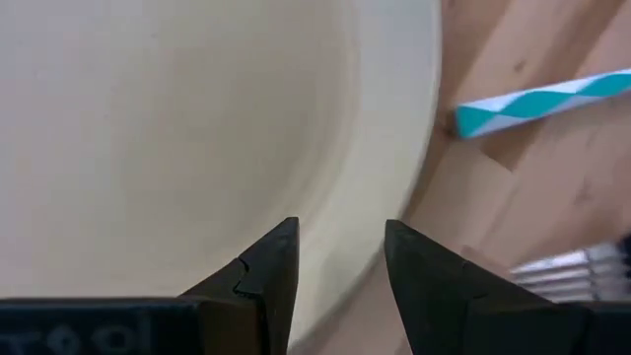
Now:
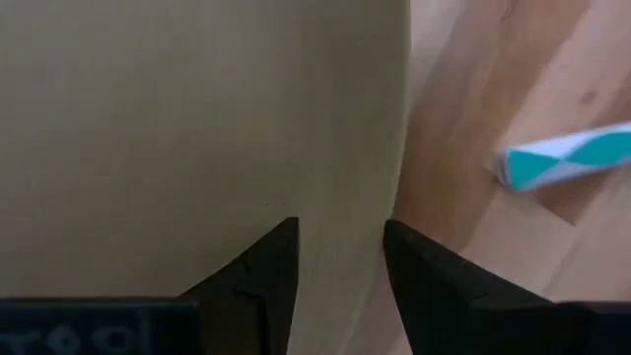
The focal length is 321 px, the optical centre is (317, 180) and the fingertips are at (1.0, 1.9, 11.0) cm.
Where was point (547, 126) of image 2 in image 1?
[488, 88]
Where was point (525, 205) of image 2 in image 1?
[471, 152]
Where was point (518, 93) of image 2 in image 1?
[464, 60]
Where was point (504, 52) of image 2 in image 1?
[451, 28]
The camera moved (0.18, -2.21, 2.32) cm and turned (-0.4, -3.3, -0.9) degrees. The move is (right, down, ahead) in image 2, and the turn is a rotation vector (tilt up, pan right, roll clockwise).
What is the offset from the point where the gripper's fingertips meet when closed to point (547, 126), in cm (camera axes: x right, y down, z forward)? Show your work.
In image 1: (488, 88)
Lens distortion: small
Corrected for the turn = (488, 88) rotated by (0.4, 3.3, 0.9) degrees = (514, 85)
Shift in y = 85 - 126 = -41 px
Pixels from centre = 85 - 180 = -95 px
Depth = (focal length * move down - pixels from centre * move ahead) / shift = (321 * (-2.21) - (-95) * 2.32) / (-41) = (-709.41 - (-220.4)) / (-41) = -489.01 / (-41) = 11.9 cm
Right of the camera: about 8.7 cm
Down from the camera: about -2.0 cm
Offset = (right, down, depth) - fingertips = (8.7, -2.0, 11.9) - (1.0, 1.9, 11.0) = (7.7, -3.9, 0.9) cm
Between the fingers? no
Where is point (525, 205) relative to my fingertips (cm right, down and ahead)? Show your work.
In image 1: (471, 152)
Lens distortion: small
Corrected for the turn = (471, 152) rotated by (0.4, 3.3, 0.9) degrees = (495, 152)
Shift in y = 152 - 205 = -53 px
Pixels from centre = 152 - 180 = -28 px
Depth = (focal length * move down - pixels from centre * move ahead) / shift = (321 * (-2.21) - (-28) * 2.32) / (-53) = (-709.41 - (-64.96)) / (-53) = -644.45 / (-53) = 12.2 cm
Right of the camera = (x - centre x) * depth / focal length = (525 - 317) * 12.2 / 321 = 7.9 cm
Down from the camera = (y - centre y) * depth / focal length = (205 - 180) * 12.2 / 321 = 1.0 cm
Offset = (right, down, depth) - fingertips = (7.9, 1.0, 12.2) - (1.0, 1.9, 11.0) = (6.9, -0.9, 1.2) cm
Between the fingers? no
